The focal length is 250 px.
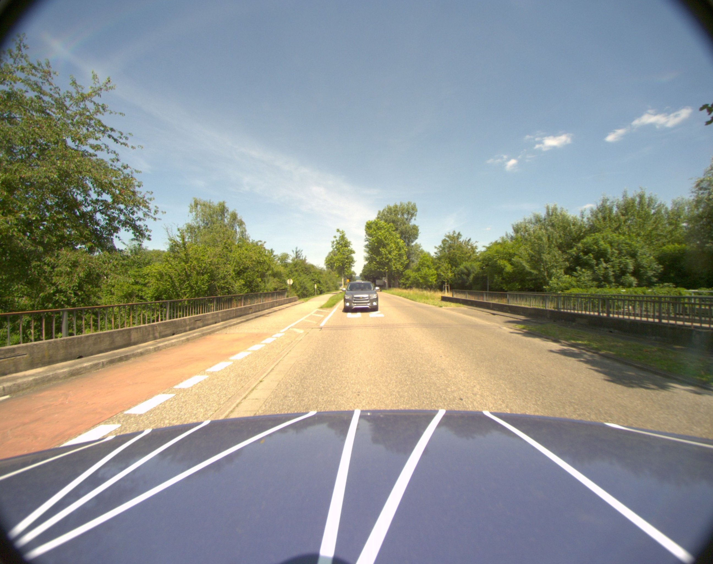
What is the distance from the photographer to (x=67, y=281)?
6749 mm

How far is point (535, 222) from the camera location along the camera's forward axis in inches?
1180

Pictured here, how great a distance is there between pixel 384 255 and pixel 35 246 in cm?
4480

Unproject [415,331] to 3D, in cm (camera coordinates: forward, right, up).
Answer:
(824, 190, -152)

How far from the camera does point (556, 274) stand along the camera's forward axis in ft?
76.7

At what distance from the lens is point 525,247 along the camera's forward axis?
2449 centimetres

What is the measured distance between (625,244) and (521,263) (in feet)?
23.8

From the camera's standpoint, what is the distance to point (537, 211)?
97.1 feet

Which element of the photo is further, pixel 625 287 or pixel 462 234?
pixel 462 234

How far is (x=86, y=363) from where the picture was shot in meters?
4.91

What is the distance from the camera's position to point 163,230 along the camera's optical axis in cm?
1595

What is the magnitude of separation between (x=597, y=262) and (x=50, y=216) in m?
31.9

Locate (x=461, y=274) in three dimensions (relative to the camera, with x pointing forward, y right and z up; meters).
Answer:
(48.38, 19.99, 1.99)

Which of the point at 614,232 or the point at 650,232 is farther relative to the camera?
the point at 650,232

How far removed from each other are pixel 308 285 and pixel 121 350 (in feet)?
90.3

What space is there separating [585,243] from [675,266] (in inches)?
243

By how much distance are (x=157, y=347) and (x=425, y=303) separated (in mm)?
16012

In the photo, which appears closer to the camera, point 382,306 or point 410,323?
point 410,323

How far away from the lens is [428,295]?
22.5 metres

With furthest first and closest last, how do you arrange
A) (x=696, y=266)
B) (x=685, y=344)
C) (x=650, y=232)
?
(x=650, y=232), (x=696, y=266), (x=685, y=344)

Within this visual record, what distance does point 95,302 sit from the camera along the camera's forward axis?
828 cm

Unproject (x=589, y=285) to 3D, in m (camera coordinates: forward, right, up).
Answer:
(20.73, 19.14, -0.09)

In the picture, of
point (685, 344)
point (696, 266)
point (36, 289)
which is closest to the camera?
point (685, 344)
